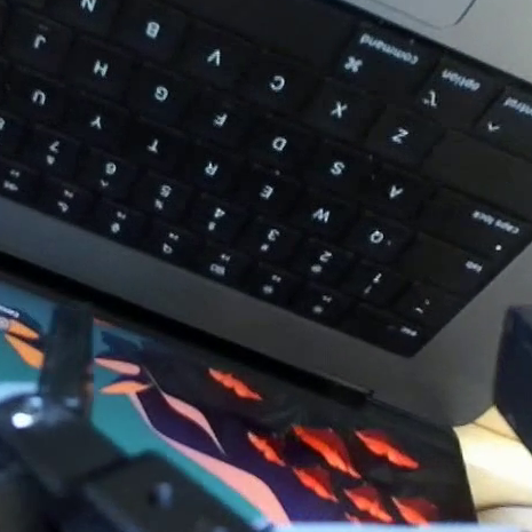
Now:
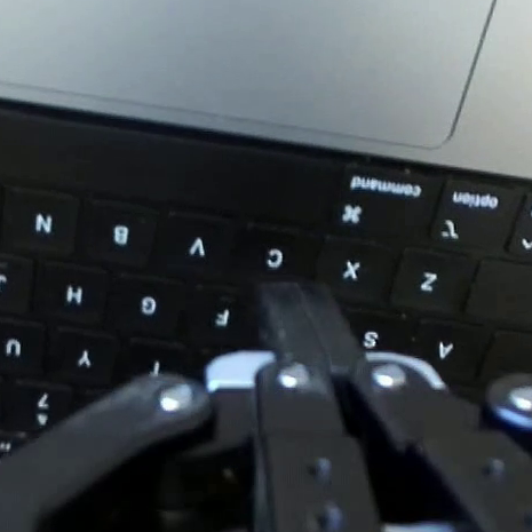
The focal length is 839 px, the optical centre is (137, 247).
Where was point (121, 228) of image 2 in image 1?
[154, 24]
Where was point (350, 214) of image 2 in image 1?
[352, 64]
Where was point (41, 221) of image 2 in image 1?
[87, 0]
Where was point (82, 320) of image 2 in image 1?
[103, 91]
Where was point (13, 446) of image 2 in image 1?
[20, 177]
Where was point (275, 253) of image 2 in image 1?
[278, 79]
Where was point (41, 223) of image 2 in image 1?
[86, 2]
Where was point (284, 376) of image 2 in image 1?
moved
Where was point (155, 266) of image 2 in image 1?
[175, 63]
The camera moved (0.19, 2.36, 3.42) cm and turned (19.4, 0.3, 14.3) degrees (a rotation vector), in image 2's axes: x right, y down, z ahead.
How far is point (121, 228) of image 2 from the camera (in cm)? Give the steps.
Same point in image 1: (154, 24)
Lens distortion: small
Without the rotation = (154, 24) rotated by (-19.4, -0.3, -14.3) degrees = (130, 314)
Shift in y = 314 - 228 = 86 px
Pixels from centre = 314 - 247 = 67 px
Depth = (focal length * move down - pixels from centre * move ahead) / shift = (839 * 2.36 - 67 * 3.42) / 86 = (1980.04 - 229.14) / 86 = 1750.9 / 86 = 20.4 cm
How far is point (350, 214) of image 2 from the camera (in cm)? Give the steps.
Same point in image 1: (352, 64)
Lens distortion: small
Without the rotation = (352, 64) rotated by (-19.4, -0.3, -14.3) degrees = (326, 303)
Shift in y = 303 - 214 = 89 px
Pixels from centre = 303 - 247 = 56 px
Depth = (focal length * move down - pixels from centre * move ahead) / shift = (839 * 2.36 - 56 * 3.42) / 89 = (1980.04 - 191.52) / 89 = 1788.52 / 89 = 20.1 cm
